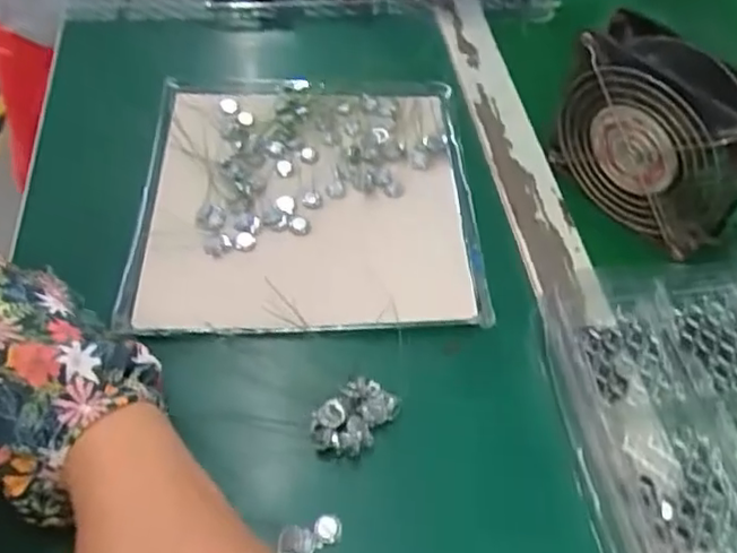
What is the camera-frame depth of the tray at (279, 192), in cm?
45.4
